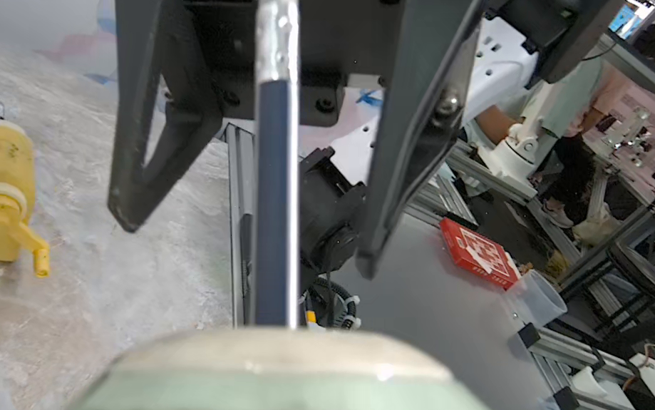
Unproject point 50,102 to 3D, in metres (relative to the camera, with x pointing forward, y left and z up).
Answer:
(0.504, 0.311, 0.107)

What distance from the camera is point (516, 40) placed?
44.6 cm

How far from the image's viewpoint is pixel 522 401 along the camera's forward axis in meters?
0.640

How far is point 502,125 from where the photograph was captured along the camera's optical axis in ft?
4.558

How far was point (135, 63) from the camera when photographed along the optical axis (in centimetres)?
14.1

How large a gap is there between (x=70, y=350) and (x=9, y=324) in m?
0.046

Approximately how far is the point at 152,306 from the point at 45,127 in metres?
0.226

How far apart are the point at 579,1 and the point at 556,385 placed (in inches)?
20.28

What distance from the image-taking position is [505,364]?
68.2 cm

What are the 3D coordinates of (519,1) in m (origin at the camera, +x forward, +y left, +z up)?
(0.454, -0.165, 0.167)

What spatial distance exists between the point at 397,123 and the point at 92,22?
0.602 meters

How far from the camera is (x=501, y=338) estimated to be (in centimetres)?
73.4

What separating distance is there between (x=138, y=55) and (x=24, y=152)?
0.803ft

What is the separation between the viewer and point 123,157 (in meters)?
0.133

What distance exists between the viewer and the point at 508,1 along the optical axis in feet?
1.485

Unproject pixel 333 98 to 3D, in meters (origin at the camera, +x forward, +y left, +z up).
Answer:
(0.185, -0.001, 0.037)

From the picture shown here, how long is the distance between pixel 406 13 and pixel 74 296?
33.9 cm

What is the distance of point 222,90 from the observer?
7.48 inches
